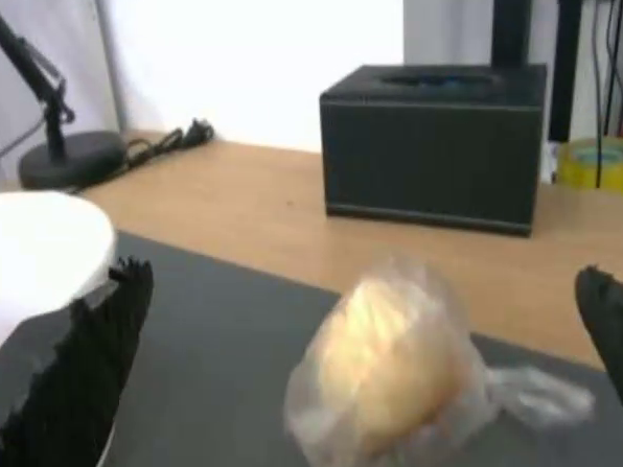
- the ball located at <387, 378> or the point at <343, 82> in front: The ball located at <387, 378>.
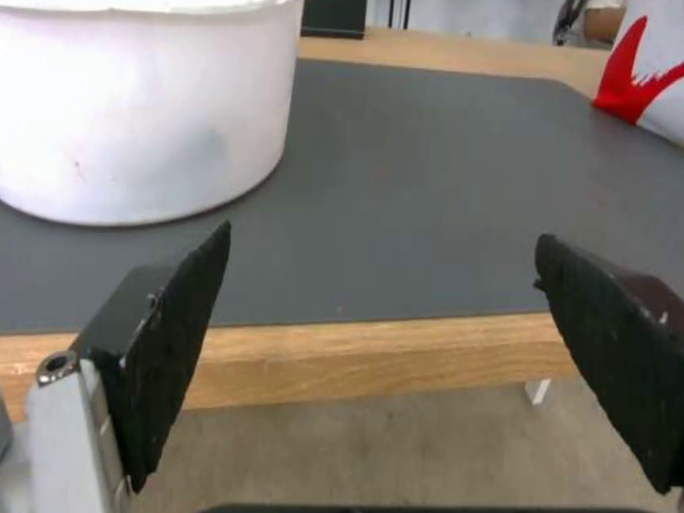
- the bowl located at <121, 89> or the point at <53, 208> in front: The bowl located at <121, 89>.
